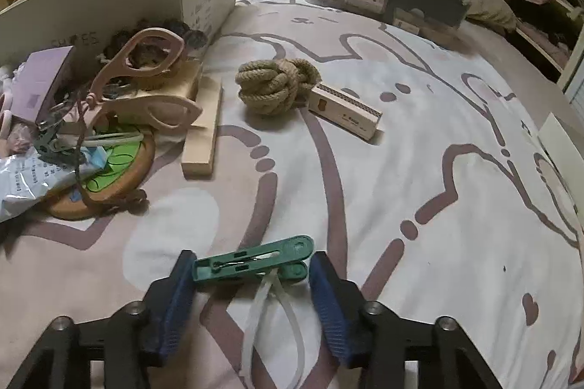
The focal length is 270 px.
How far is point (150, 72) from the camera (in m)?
0.14
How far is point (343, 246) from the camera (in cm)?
13.1
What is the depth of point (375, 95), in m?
0.22
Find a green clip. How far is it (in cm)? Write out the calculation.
Position in the image: (284, 255)
Opposite edges: (198, 282), (310, 255)
Apparent span = √((310 - 198)² + (282 - 255)²) = 115 px
Physical span ≈ 5.0 cm
Depth = focal length · physical span / apparent span = 270 · 5.0 / 115 = 11.7 cm
